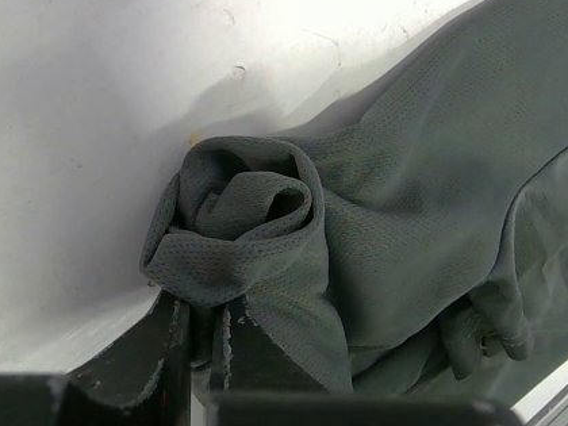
Q1. Determine the left-right offset of the cloth at (455,233) from the fingertips.
A: 0.084 meters to the left B: 0.084 meters to the right
A1. B

Q2. Forward gap along the gripper's pointing direction between gripper tips and the cloth at (455,233)?
A: 0.078 meters B: 0.052 meters C: 0.115 meters D: 0.035 meters
A2. D

